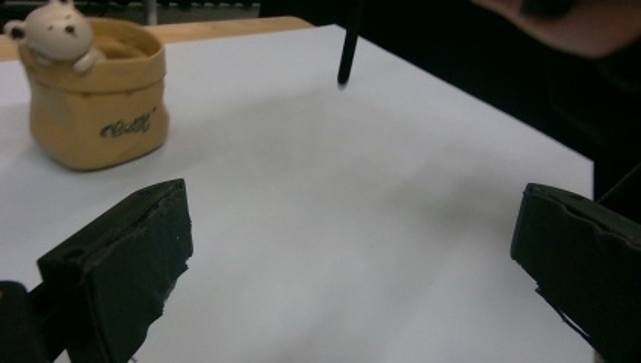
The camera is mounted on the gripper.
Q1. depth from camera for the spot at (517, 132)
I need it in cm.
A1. 49.7 cm.

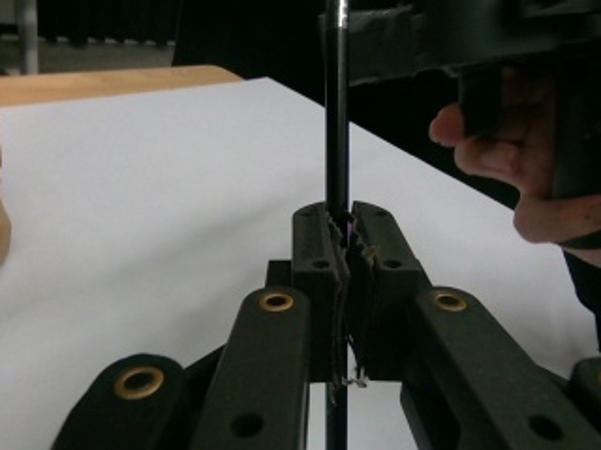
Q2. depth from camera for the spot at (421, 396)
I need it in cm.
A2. 7.5 cm.

